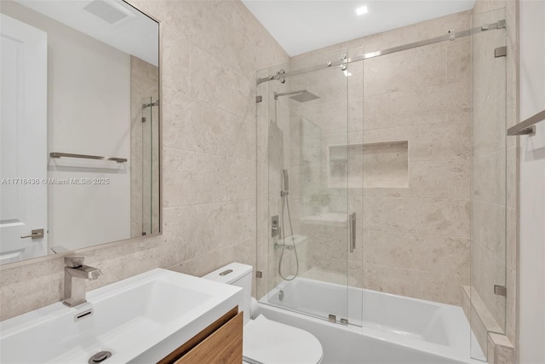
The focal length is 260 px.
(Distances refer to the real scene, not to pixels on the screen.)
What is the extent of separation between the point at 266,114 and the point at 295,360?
169 cm

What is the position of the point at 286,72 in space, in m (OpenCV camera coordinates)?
(0.11, -0.84, 2.02)

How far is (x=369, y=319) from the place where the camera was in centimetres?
224

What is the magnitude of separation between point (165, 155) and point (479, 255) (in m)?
2.18

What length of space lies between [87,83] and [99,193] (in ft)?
1.41

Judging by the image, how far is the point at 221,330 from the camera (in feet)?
3.01

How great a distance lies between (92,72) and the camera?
1019 millimetres

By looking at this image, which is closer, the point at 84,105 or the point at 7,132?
the point at 7,132

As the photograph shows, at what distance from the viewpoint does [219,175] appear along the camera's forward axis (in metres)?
1.70

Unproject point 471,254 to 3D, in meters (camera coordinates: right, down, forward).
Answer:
(1.57, 0.57, 2.06)

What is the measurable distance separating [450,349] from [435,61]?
2.12 m

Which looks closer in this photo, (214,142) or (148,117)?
(148,117)

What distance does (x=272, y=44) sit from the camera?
2426mm

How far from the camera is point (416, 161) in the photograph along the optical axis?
2.24 metres

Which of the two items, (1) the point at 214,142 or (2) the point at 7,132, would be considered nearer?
(2) the point at 7,132

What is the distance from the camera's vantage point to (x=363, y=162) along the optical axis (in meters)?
2.48

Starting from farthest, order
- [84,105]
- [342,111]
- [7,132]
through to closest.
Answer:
[342,111] → [84,105] → [7,132]

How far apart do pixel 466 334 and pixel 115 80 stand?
2.51 metres

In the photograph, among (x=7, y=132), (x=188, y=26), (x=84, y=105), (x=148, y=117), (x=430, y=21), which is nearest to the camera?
(x=7, y=132)

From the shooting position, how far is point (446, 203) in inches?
84.5

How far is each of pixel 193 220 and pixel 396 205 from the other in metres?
1.76

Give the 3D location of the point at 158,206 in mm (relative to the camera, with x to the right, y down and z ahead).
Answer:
(-554, 120, 1273)

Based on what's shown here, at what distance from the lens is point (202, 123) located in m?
1.56
